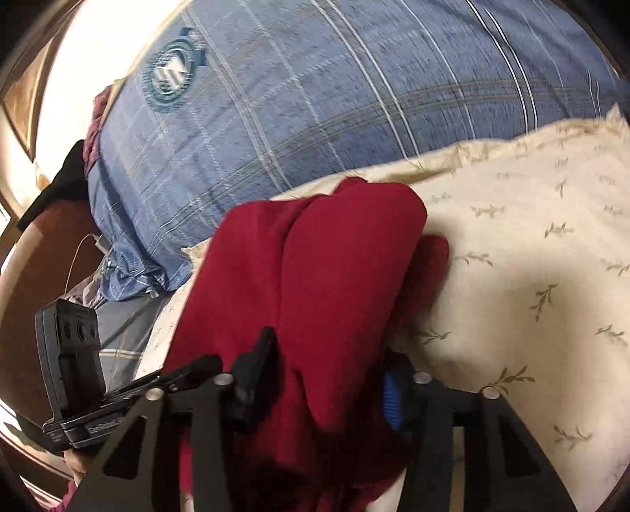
### How far from the camera would you say point 434,174 is?
About 217 millimetres.

### Ranking point 474,412 and point 128,178 by distance from the camera, which comes out farther?
It would be point 128,178.

### Point 419,461 or point 276,193, which one's closer?
Point 419,461 is nearer.

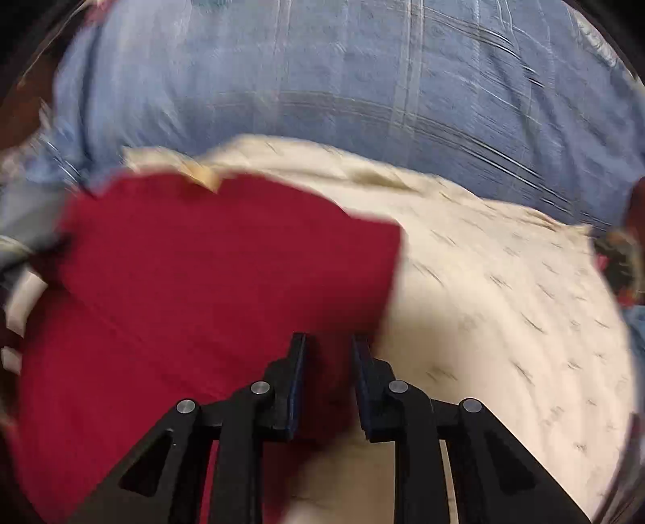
### How far from the camera would you say point 224,132 is?
About 267 millimetres.

### Ranking point 368,188 and point 150,396 by distance from the camera, which comes out farther?
It would be point 368,188.

### Point 513,221 or point 486,376, which one's closer?
Point 486,376 is nearer.

